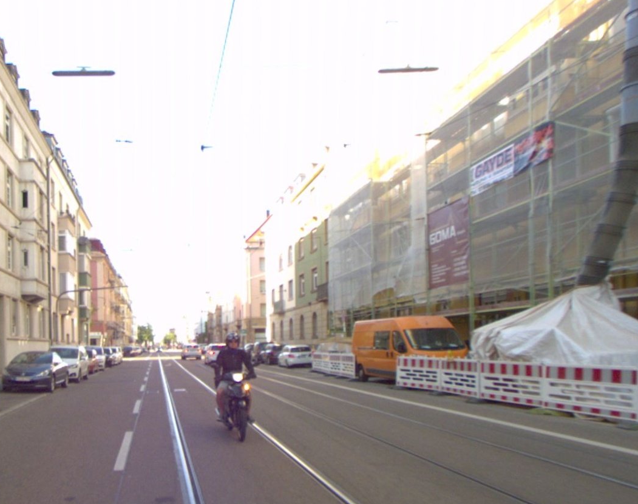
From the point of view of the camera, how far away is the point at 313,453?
816cm

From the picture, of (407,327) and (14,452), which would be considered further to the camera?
(407,327)

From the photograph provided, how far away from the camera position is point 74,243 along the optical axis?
42.1 metres

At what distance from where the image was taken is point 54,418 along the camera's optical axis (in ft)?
37.2

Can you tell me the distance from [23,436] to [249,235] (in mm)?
71228

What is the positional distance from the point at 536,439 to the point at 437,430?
1489 millimetres

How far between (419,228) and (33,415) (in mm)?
18560

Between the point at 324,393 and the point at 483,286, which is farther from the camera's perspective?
the point at 483,286

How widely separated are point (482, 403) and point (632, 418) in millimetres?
3906

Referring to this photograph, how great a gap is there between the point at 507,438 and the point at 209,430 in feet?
16.2

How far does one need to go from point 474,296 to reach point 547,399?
26.2 ft

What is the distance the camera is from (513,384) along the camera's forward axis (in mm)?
14408

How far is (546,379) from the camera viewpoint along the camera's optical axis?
42.6 feet

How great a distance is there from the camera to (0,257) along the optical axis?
2338 cm

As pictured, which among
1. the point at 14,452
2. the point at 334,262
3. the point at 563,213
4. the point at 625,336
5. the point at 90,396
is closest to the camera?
the point at 14,452

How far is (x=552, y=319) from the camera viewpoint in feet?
47.7

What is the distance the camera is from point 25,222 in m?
27.7

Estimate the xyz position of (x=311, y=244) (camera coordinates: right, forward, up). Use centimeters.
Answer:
(-106, 4742, 56)

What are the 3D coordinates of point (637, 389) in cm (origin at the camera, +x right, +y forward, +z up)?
(523, 1122, -249)

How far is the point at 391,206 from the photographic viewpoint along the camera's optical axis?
1132 inches

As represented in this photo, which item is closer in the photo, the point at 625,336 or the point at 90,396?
the point at 625,336

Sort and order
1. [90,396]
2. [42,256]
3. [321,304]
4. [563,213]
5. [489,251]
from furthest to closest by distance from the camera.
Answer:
1. [321,304]
2. [42,256]
3. [489,251]
4. [563,213]
5. [90,396]

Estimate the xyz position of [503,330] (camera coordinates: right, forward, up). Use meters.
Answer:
(4.15, 14.89, -1.99)
